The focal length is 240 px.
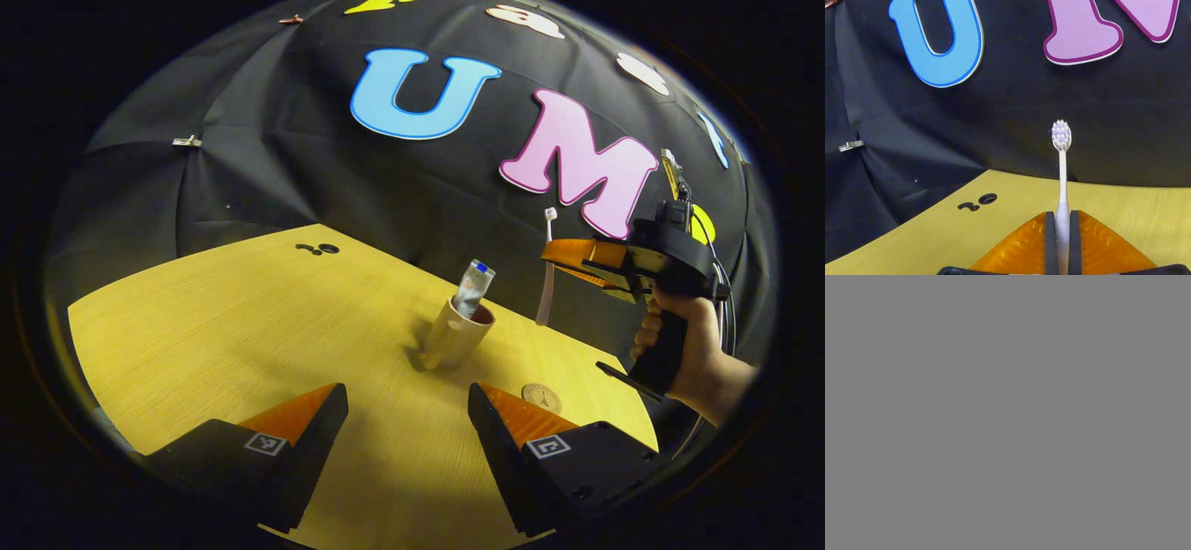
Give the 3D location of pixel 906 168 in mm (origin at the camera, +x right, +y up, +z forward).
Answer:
(-385, -140, 815)

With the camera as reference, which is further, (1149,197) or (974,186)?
(974,186)

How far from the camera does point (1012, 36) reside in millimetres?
351

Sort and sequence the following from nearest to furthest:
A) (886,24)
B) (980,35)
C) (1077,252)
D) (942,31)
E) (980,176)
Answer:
(1077,252)
(980,35)
(942,31)
(886,24)
(980,176)

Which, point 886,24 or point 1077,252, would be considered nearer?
point 1077,252

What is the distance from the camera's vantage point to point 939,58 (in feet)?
1.553

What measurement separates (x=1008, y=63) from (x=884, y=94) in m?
0.581

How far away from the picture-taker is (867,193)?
81.1 centimetres

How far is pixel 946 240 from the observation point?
468 millimetres

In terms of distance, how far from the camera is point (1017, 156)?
590mm

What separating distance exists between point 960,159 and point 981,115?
26.7 cm

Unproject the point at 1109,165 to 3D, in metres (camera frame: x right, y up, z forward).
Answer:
(0.204, -0.070, 0.438)

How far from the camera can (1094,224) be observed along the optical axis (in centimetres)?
11.7

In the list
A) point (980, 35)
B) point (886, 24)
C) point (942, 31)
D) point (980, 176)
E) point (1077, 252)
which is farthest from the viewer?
point (980, 176)

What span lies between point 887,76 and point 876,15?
23.1 centimetres

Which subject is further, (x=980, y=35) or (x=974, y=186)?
(x=974, y=186)

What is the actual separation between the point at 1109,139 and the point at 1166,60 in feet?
0.639

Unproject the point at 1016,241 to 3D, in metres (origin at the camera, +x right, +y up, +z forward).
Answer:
(0.002, -0.060, 0.108)

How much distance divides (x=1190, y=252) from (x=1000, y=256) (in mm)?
335

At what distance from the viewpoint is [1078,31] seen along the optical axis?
11.11 inches

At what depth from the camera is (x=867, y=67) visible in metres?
0.739

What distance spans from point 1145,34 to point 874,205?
1.069 m

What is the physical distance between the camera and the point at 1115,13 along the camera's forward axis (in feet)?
0.779
